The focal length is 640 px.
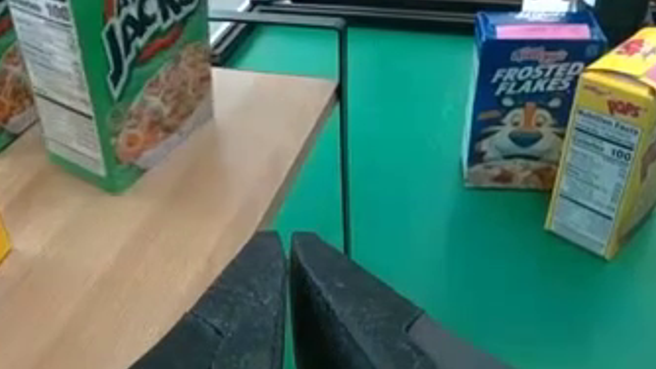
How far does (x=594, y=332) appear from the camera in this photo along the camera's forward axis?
1.279 feet

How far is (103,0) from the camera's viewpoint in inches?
8.46

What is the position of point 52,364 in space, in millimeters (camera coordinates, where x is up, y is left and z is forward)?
(-57, 87, 193)

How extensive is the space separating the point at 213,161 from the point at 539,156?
0.272 m

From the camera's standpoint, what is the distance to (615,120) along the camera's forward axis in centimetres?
37.9

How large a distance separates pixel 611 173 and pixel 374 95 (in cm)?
24.3

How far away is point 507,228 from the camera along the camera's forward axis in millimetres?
456

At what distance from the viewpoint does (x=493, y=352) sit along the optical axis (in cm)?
37.8

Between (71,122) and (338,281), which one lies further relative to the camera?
(71,122)

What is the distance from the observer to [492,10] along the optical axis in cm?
70.2

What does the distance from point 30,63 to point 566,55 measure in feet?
1.066

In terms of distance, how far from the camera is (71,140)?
253mm

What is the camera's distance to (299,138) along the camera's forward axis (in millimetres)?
289

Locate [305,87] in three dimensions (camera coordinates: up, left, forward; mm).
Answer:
(50, 13, 327)

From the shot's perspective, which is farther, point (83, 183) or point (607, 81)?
point (607, 81)

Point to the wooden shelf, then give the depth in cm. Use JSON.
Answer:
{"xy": [181, 212], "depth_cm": 25.0}

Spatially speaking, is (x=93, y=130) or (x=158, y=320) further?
(x=93, y=130)

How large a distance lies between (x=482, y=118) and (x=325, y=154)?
131mm
